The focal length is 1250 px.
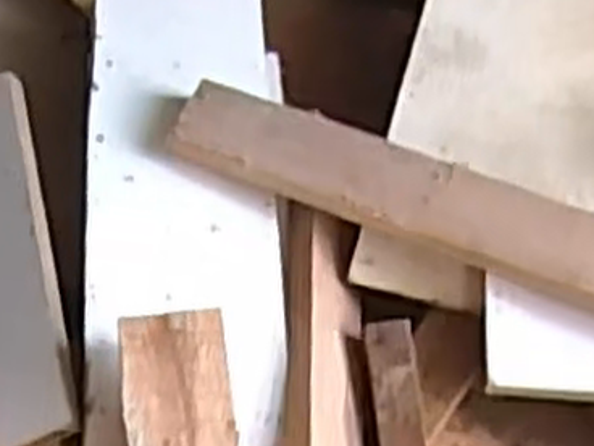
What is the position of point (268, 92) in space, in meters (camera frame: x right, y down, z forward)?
(-0.020, -0.088, 0.852)

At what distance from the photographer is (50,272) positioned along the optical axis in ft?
2.458

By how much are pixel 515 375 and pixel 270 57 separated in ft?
0.910

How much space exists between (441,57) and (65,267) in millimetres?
285

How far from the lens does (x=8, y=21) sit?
3.001ft

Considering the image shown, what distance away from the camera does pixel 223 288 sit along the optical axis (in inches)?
29.85

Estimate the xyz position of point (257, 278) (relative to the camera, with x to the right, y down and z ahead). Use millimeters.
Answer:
(-25, 34, 764)

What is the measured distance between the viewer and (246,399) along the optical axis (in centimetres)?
71.3

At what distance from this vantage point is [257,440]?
0.700 metres

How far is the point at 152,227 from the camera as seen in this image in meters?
0.777

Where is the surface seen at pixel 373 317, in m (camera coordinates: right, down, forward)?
(0.047, 0.059, 0.790)

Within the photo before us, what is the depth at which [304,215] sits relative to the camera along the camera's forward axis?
0.794 metres

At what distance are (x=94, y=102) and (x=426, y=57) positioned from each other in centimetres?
22.2

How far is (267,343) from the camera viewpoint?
0.736 meters

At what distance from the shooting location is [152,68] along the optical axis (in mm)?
844
